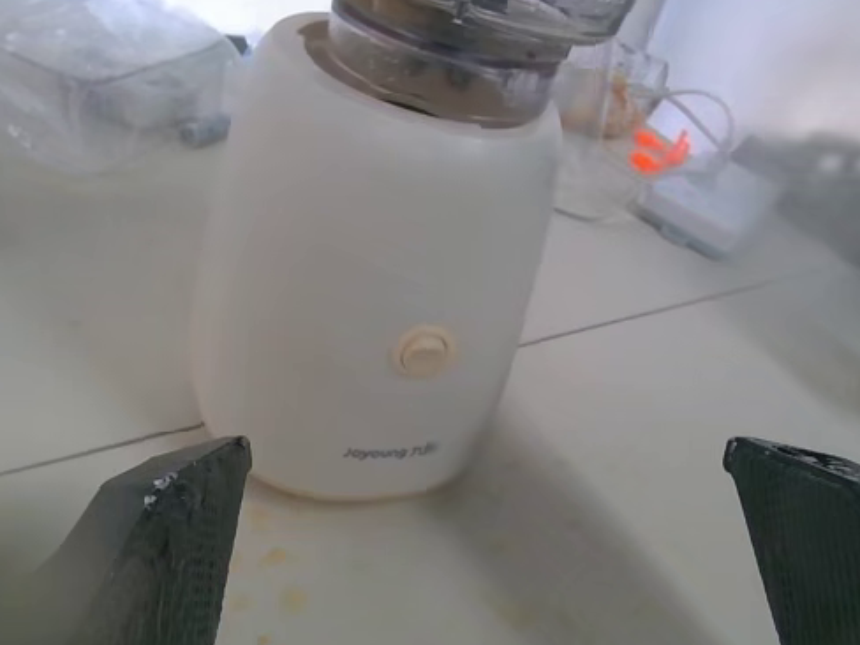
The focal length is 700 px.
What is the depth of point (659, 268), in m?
0.519
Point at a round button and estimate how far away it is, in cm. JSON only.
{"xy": [423, 351], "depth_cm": 23.7}
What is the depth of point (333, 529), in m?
0.259
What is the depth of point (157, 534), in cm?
6.8
